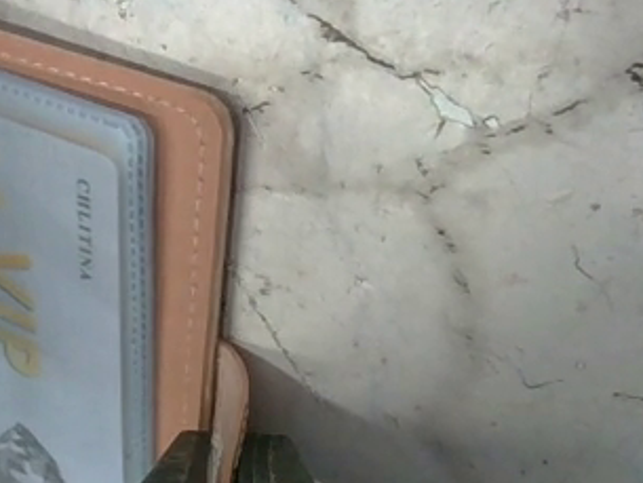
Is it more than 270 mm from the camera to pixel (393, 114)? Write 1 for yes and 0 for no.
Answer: 0
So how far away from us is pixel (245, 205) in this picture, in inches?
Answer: Approximately 5.3 in.
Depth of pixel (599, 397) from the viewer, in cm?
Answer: It's 11.8 cm away.
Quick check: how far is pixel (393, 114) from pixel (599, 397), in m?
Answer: Around 0.045 m, point to point.
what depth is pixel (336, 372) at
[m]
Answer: Estimated at 0.138 m.
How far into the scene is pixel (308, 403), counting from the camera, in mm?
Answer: The camera is 143 mm from pixel (308, 403).
